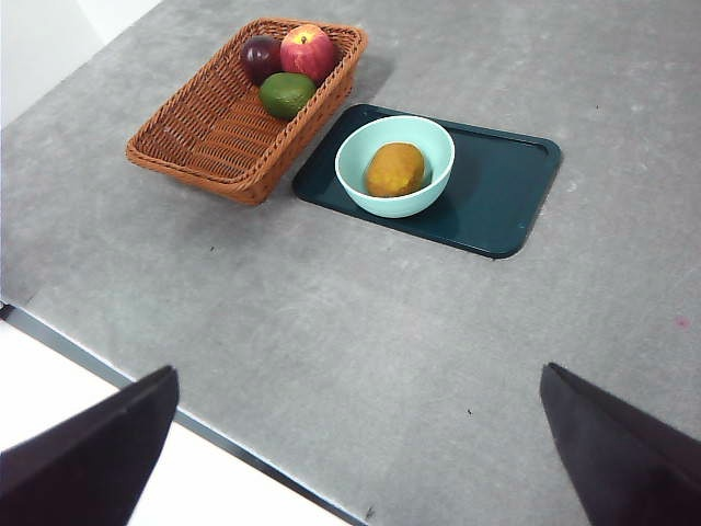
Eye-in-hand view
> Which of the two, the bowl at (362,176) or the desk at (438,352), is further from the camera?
the bowl
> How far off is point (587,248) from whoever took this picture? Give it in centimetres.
46.1 cm
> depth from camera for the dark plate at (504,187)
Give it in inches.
20.3 in
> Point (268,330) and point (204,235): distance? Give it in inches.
6.2 in
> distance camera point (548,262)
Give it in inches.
18.1 in
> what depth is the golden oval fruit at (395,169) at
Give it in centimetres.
49.3 cm
